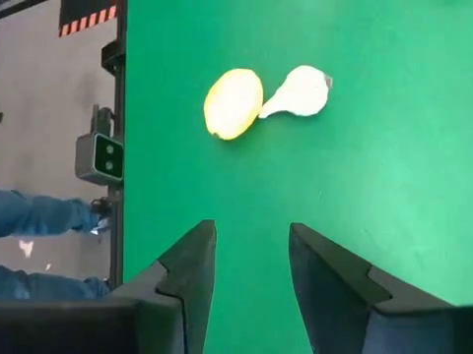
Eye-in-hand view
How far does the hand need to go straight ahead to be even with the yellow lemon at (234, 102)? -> Approx. 7.6 inches.
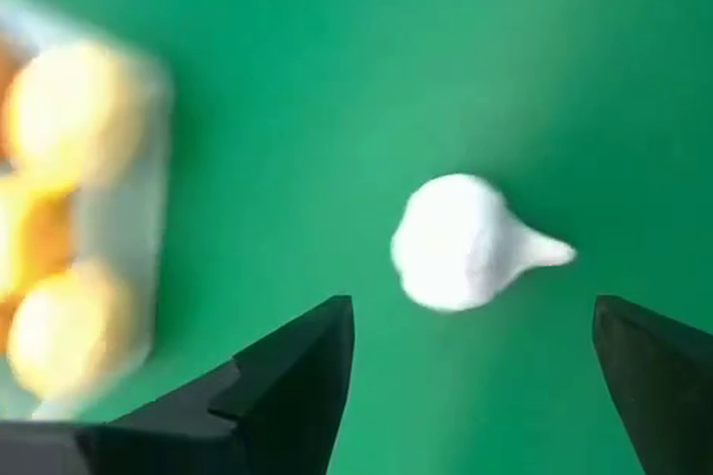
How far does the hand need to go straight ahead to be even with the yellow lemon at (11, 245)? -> Approx. 4.9 inches.
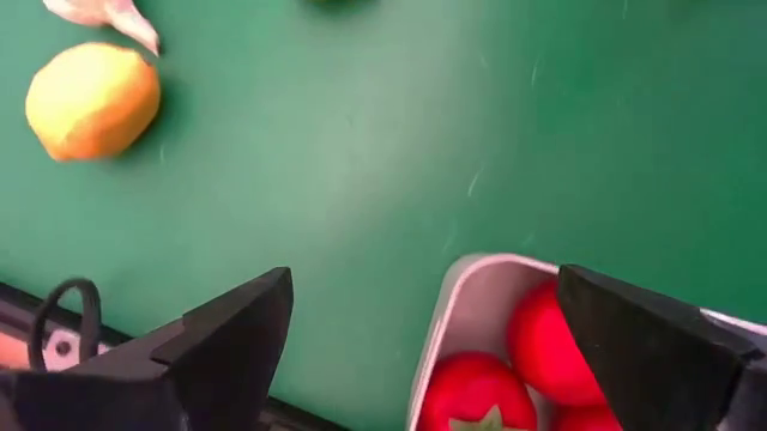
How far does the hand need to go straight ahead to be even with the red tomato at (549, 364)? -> Approx. 2.8 inches.
